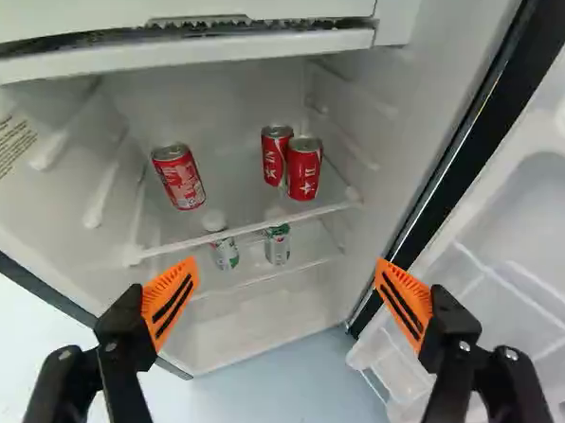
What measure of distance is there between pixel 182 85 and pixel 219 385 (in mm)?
665

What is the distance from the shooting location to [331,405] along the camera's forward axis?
49.3 cm

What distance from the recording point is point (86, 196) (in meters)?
0.28

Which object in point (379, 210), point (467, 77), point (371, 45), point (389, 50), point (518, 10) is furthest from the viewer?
point (379, 210)

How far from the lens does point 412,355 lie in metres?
0.32

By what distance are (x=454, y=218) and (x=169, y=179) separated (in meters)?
0.39

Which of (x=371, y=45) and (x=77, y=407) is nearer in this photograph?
(x=77, y=407)

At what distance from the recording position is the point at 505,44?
17.5cm

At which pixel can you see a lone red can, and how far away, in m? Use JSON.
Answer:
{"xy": [179, 177], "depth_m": 0.354}

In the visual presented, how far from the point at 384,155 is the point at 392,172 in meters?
0.03

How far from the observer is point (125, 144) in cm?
43.0

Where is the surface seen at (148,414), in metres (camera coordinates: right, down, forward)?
(-0.049, 0.074, 0.079)

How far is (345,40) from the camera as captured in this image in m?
0.23

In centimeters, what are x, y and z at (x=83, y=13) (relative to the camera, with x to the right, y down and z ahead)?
(-14.2, -14.2, 15.9)

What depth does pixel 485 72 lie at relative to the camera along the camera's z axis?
0.636ft

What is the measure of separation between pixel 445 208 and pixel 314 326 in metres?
0.48

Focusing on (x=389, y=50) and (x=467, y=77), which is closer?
(x=467, y=77)

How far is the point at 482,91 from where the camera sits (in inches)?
7.97
